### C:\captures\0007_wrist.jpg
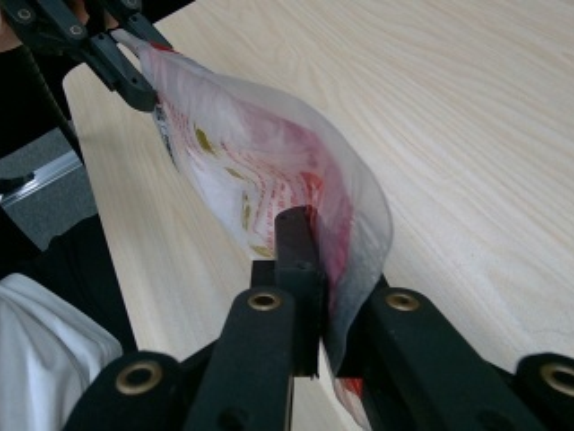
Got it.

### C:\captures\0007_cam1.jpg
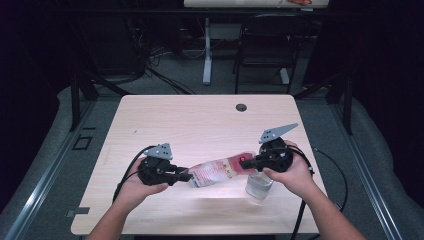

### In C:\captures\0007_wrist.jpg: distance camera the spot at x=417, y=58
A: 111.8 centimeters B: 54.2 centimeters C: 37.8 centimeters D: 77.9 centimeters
C

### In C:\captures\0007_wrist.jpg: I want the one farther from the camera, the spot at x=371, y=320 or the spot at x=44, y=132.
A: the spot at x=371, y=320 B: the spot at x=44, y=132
B

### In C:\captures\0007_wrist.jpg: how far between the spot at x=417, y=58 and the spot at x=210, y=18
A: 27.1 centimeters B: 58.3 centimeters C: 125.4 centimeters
A

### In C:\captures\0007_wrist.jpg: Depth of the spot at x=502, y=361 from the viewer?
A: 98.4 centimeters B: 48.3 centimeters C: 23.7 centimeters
C

